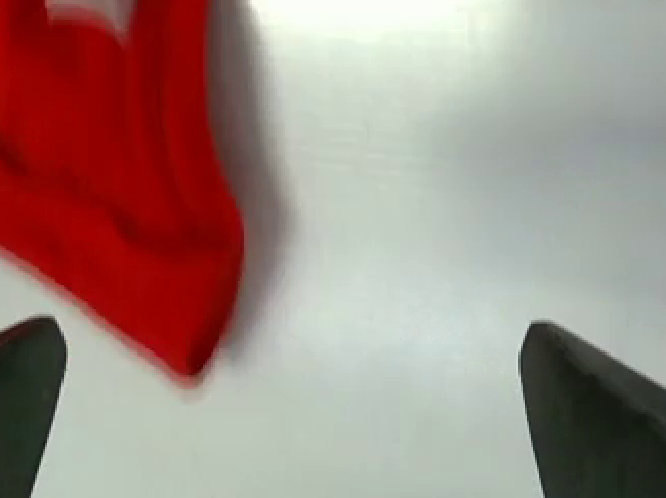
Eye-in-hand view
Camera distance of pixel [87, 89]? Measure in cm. Roughly 28.9 centimetres
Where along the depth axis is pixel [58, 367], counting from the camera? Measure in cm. Roughly 15.0 centimetres
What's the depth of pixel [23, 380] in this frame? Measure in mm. Roughly 131 millimetres
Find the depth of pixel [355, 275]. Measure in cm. Roughly 28.5 centimetres
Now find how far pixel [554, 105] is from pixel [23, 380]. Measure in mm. Roughly 171 millimetres
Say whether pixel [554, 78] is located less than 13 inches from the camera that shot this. Yes
